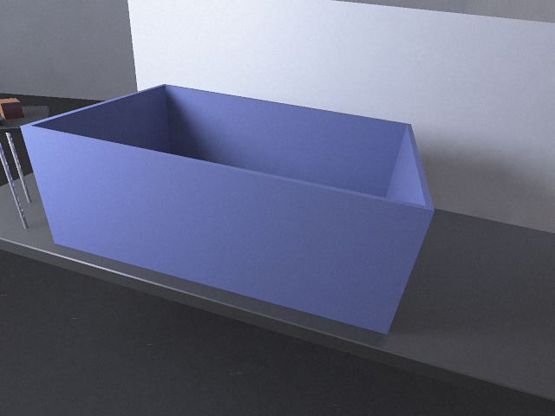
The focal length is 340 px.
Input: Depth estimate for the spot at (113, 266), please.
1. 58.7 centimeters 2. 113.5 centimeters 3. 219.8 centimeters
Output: 1. 58.7 centimeters
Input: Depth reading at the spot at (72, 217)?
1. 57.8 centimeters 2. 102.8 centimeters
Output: 1. 57.8 centimeters
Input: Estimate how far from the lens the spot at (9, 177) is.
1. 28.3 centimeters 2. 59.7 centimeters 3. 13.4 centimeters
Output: 2. 59.7 centimeters
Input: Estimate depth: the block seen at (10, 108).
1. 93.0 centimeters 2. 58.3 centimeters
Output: 2. 58.3 centimeters
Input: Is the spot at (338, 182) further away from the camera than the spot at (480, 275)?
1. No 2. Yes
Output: 2. Yes
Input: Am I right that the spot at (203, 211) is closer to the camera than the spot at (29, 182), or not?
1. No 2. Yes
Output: 2. Yes
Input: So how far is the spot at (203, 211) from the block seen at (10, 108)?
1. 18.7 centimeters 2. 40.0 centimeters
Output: 2. 40.0 centimeters
